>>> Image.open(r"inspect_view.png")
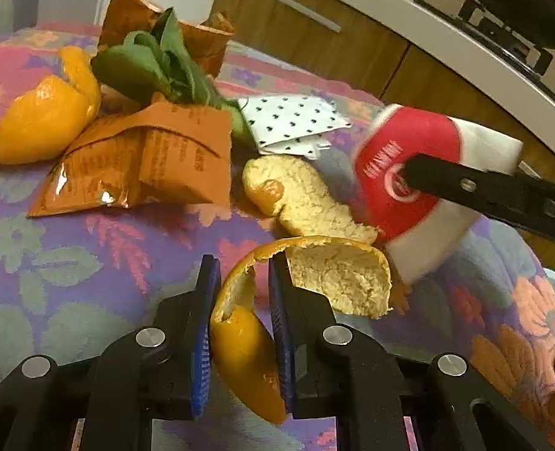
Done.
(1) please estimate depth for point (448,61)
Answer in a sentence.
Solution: Relative to the camera, point (448,61) sits at a depth of 43.6 cm.
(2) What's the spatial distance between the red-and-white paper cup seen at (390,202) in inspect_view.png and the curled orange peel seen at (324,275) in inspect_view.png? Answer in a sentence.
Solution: The curled orange peel seen at (324,275) in inspect_view.png lies at a distance from the red-and-white paper cup seen at (390,202) in inspect_view.png of about 7.7 cm.
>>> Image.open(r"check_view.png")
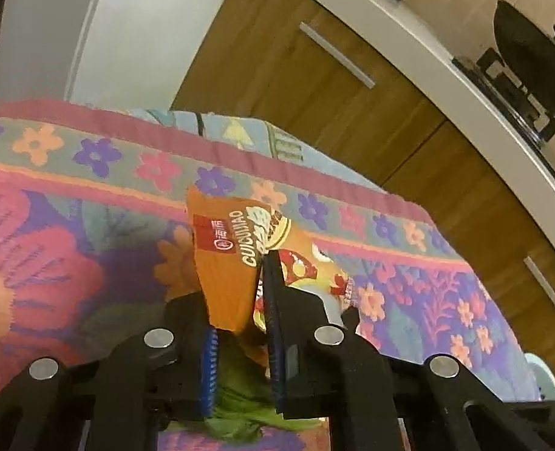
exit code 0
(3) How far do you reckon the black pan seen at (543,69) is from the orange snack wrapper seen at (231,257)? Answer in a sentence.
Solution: The straight-line distance between the black pan seen at (543,69) and the orange snack wrapper seen at (231,257) is 68.2 cm.
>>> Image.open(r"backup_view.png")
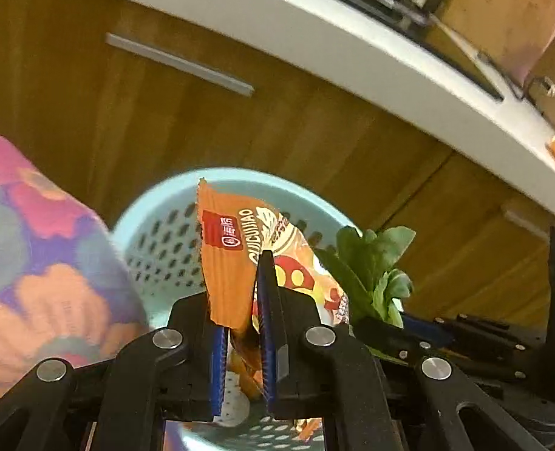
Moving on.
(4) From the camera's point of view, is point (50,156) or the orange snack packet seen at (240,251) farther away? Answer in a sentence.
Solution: In terms of distance to the camera, between the orange snack packet seen at (240,251) and point (50,156) the larger belongs to point (50,156).
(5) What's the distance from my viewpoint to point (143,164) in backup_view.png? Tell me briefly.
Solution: Point (143,164) in backup_view.png sits 41.2 cm from the camera.
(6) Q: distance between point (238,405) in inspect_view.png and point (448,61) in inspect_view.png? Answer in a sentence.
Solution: Point (238,405) in inspect_view.png and point (448,61) in inspect_view.png sit about 48.6 cm from each other.
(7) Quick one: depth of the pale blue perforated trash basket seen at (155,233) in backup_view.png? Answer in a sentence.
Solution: Seen from the camera, the pale blue perforated trash basket seen at (155,233) in backup_view.png lies at a depth of 32.0 cm.
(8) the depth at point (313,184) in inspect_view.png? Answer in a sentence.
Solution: Measured from the camera, point (313,184) in inspect_view.png is 21.8 cm away.
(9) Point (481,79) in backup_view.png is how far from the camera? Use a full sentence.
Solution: The distance from the camera to point (481,79) in backup_view.png comes out to 38.2 cm.
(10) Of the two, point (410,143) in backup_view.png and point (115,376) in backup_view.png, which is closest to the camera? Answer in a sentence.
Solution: Of point (410,143) in backup_view.png and point (115,376) in backup_view.png, nearest the camera position is point (115,376) in backup_view.png.
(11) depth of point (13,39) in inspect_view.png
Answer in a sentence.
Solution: Relative to the camera, point (13,39) in inspect_view.png sits at a depth of 23.2 cm.
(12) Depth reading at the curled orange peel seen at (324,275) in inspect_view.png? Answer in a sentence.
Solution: From the lens, the curled orange peel seen at (324,275) in inspect_view.png is about 14.1 cm away.
